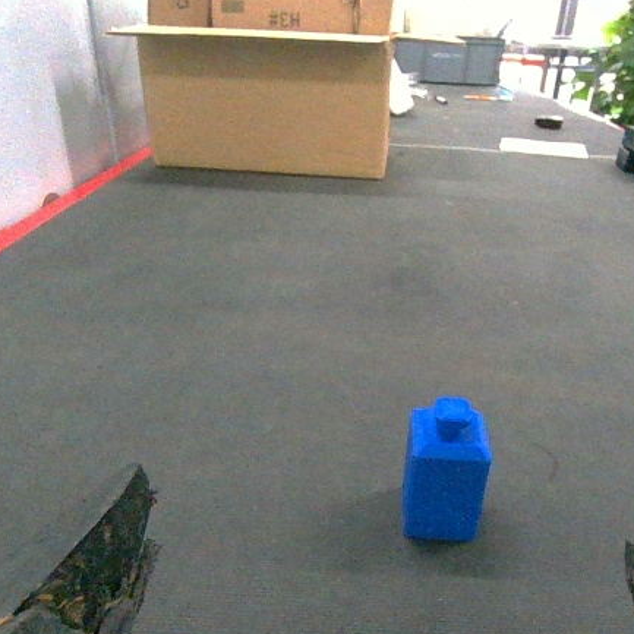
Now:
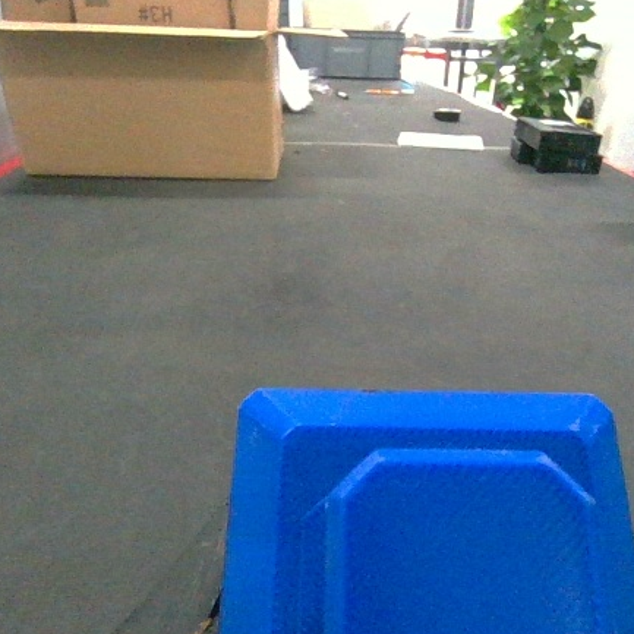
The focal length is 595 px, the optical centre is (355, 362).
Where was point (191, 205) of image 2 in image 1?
[306, 199]
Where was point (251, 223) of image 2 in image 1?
[363, 218]
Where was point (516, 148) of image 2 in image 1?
[623, 157]
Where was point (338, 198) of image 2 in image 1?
[446, 199]
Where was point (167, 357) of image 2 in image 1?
[298, 335]
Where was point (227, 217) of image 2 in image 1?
[341, 212]
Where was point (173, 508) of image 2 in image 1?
[316, 465]
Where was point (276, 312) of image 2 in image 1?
[394, 301]
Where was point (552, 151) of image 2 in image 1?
out of view
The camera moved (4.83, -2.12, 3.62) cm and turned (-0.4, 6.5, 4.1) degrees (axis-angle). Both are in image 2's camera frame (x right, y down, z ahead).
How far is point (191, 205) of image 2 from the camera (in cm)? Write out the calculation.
Match in image 1: (306, 199)
Lens distortion: small
With the camera's turn undone = (306, 199) rotated by (0.4, -6.5, -4.1) degrees = (225, 198)
Disparity in x = 225 - 191 = 34 px
Pixels from centre = 225 - 355 = -130 px
Depth = (focal length × move right - pixels from centre × move ahead) / disparity = (595 × 4.83 - (-130) × 3.62) / 34 = (2873.85 - (-470.6)) / 34 = 3344.45 / 34 = 98.4 cm
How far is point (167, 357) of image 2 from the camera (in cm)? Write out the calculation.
Match in image 1: (298, 335)
Lens distortion: small
With the camera's turn undone = (298, 335) rotated by (0.4, -6.5, -4.1) degrees = (227, 337)
Disparity in x = 227 - 167 = 60 px
Pixels from centre = 227 - 355 = -128 px
Depth = (focal length × move right - pixels from centre × move ahead) / disparity = (595 × 4.83 - (-128) × 3.62) / 60 = (2873.85 - (-463.36)) / 60 = 3337.21 / 60 = 55.6 cm
